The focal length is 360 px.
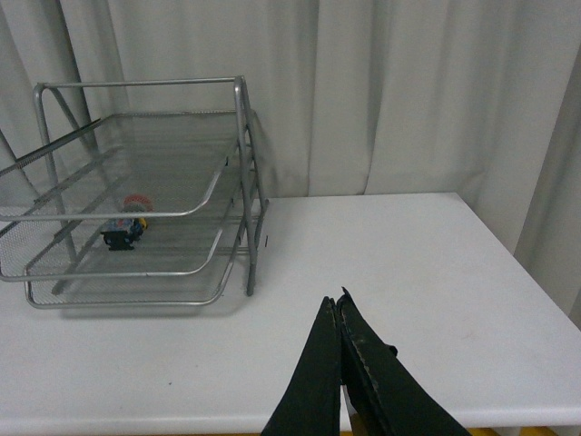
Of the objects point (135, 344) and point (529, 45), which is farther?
point (529, 45)

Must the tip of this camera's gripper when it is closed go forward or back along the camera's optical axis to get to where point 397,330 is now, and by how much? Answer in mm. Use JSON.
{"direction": "forward", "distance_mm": 333}

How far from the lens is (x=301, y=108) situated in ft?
2.052

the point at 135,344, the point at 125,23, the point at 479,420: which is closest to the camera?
the point at 479,420

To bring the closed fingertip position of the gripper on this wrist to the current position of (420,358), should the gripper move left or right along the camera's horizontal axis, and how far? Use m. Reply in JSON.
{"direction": "right", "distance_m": 0.136}

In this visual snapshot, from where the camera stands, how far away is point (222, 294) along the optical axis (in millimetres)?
488

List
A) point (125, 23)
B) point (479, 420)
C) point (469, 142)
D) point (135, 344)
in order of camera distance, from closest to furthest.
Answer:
point (479, 420) < point (135, 344) < point (125, 23) < point (469, 142)

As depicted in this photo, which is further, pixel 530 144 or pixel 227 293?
pixel 530 144

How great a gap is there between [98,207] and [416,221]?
0.505 metres

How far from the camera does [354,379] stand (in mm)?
75

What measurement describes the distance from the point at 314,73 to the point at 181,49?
0.217 m

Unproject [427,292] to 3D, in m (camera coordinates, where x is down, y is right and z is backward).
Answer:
(0.094, 0.185, -0.488)

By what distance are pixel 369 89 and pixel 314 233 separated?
0.854 ft

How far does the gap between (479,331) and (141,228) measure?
0.483m

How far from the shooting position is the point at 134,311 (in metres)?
0.467

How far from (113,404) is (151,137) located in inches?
17.54

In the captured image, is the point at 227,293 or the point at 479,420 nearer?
the point at 479,420

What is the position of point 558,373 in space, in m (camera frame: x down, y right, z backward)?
(0.159, 0.282, -0.377)

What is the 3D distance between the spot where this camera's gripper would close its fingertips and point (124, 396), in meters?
0.359

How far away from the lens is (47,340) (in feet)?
1.425

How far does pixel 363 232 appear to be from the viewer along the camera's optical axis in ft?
1.995

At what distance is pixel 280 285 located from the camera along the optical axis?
504mm

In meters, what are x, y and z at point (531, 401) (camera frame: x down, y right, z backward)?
(0.177, 0.237, -0.352)

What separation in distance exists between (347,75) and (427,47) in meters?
0.130

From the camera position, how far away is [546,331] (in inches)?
16.70

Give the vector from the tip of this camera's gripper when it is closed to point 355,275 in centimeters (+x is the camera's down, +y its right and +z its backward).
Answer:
(5.4, 8.5, -42.0)

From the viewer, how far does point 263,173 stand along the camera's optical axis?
27.23 inches
